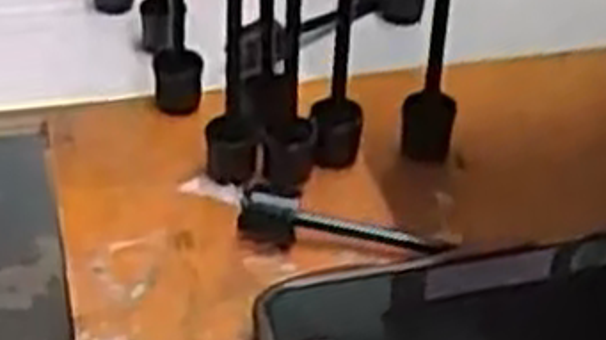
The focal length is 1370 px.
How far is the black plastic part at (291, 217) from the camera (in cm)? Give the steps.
Edges: (242, 193), (447, 251)
Real size ≈ 5.7 cm
Apparent size = √((447 − 242)² + (251 − 193)²) = 213 px
Distance from the camera = focal length × real size ÷ apparent size = 1370 × 5.7 ÷ 213 = 36.7 cm
